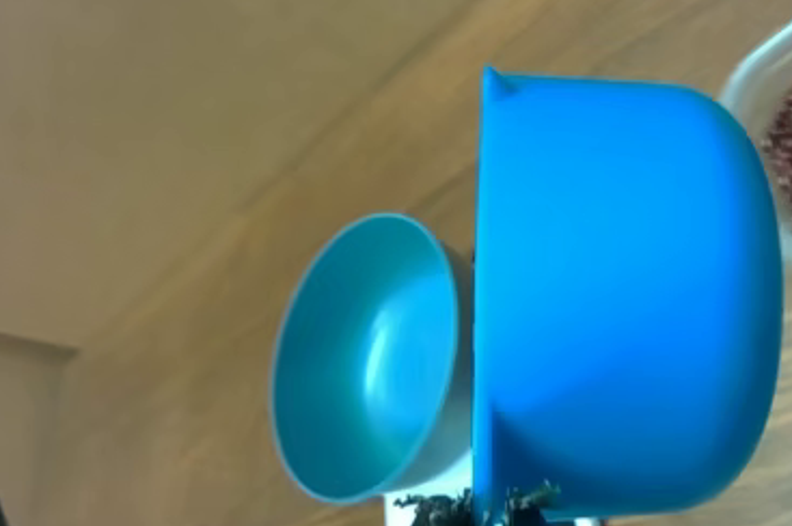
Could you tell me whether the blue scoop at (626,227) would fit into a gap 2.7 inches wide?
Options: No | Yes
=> Yes
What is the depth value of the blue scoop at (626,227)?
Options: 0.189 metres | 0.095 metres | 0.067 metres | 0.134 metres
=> 0.095 metres
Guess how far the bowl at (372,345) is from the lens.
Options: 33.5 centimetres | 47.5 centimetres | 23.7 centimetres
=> 47.5 centimetres
